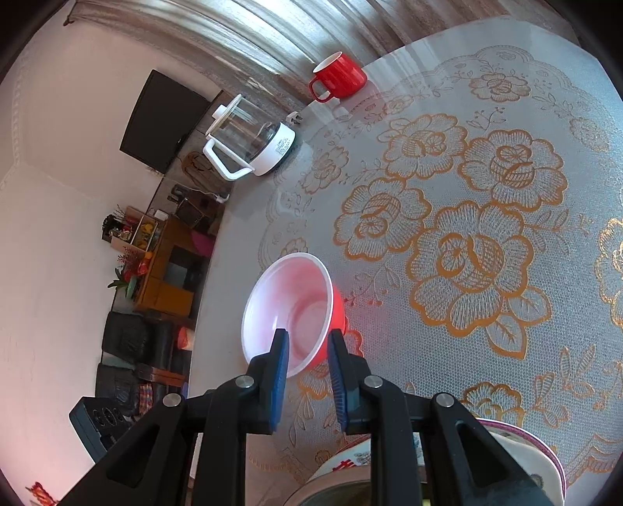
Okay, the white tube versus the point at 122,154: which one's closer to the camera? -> Can't see any white tube.
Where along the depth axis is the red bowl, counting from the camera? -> Approximately 10.2 inches.
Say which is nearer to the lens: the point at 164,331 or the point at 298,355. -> The point at 298,355.
